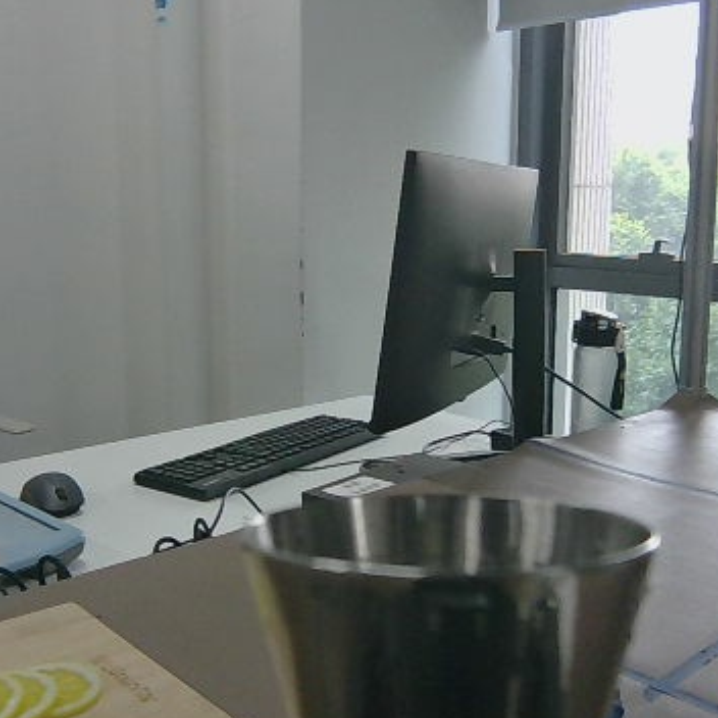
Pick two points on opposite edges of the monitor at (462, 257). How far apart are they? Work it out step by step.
True span ~ 31.3 cm
Edge pixels: (442, 409), (475, 162)
Apparent span = sqrt((475 - 442)**2 + (409 - 162)**2) = 249 px
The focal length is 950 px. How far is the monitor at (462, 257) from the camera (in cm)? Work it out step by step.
Depth = focal length * true span / apparent span = 950 * 31.3 / 249 = 119.4 cm
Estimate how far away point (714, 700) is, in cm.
58.1
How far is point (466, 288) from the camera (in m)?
1.212
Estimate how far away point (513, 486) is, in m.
1.007
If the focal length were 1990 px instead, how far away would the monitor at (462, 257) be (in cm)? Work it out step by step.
Depth = focal length * true span / apparent span = 1990 * 31.3 / 249 = 250.1 cm
